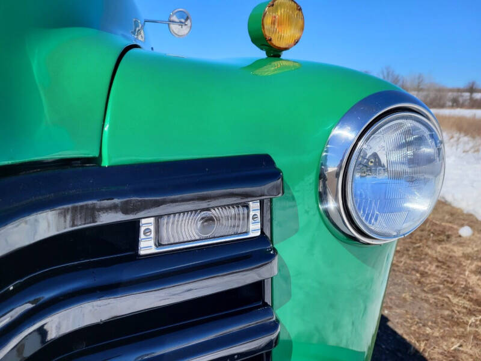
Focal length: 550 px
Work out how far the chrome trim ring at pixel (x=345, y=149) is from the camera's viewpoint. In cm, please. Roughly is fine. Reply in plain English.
Along the camera's viewing axis, the chrome trim ring at pixel (x=345, y=149) is 72cm out.
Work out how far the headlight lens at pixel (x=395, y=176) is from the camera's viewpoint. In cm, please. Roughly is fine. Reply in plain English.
Along the camera's viewing axis, the headlight lens at pixel (x=395, y=176) is 72cm out.
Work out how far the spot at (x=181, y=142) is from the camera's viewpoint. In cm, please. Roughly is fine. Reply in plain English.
Along the camera's viewing axis, the spot at (x=181, y=142) is 69cm out.
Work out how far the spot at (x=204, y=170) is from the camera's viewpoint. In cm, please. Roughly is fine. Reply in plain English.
Along the camera's viewing axis, the spot at (x=204, y=170) is 67cm out.
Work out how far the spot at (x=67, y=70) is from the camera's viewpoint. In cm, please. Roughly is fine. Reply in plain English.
Along the camera's viewing axis, the spot at (x=67, y=70) is 71cm out.
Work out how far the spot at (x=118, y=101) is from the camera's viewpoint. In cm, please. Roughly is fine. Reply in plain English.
Along the camera's viewing axis, the spot at (x=118, y=101) is 69cm out.
